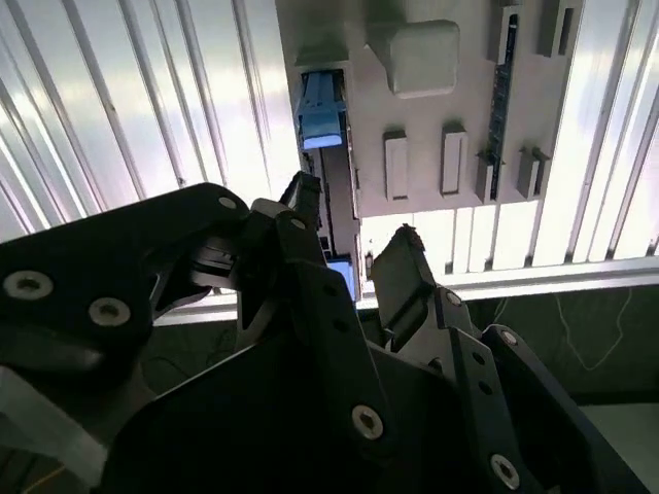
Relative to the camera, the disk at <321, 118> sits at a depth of 178 mm.
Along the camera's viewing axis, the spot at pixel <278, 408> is 68 mm out.
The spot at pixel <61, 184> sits 364 mm from the camera.
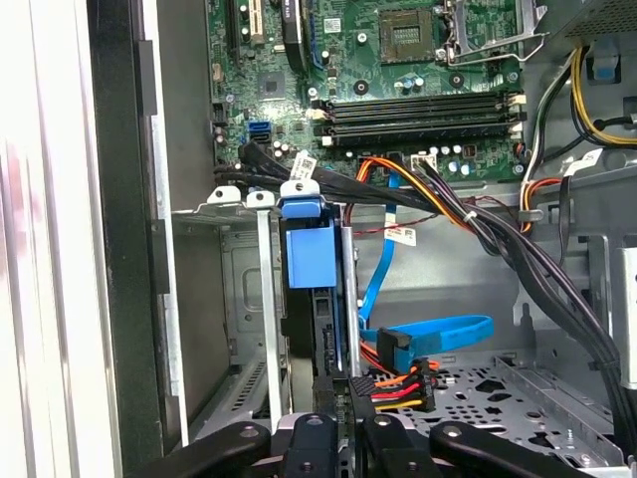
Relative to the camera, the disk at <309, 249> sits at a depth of 176 mm.
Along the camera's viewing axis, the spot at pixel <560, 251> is 243 mm out.
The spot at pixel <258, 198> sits 178 mm from the camera.
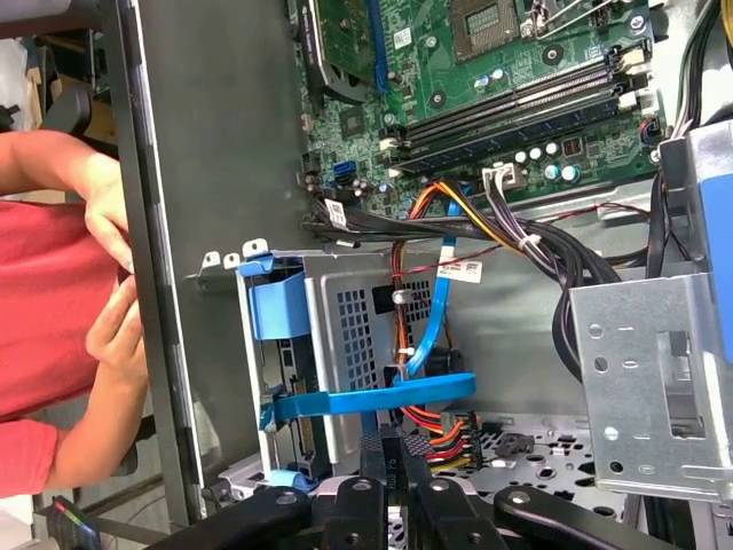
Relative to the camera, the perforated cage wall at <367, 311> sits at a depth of 251 mm.
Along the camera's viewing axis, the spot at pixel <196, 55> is 284 mm out.
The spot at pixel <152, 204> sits 245 mm from the camera.
